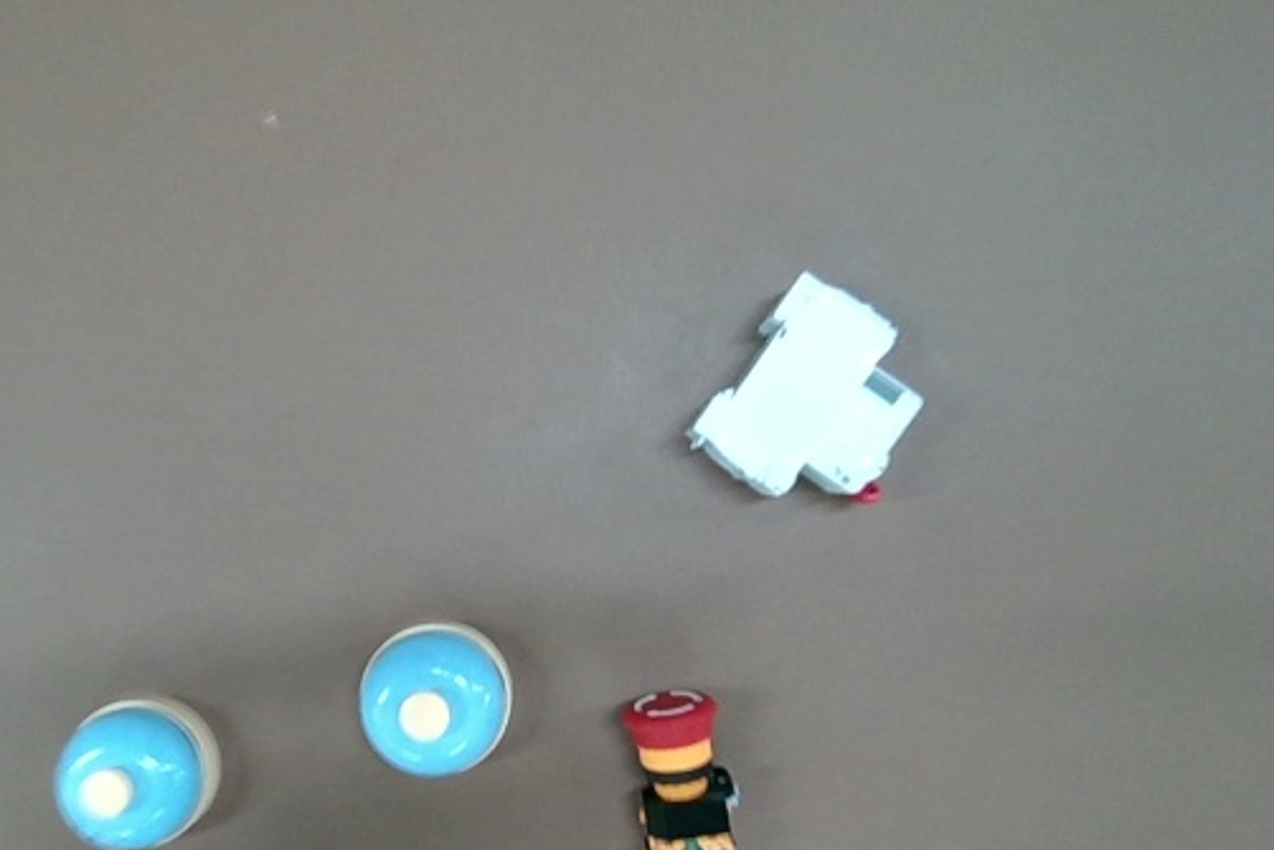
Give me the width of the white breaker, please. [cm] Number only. 6.3
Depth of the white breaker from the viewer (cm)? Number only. 37.5
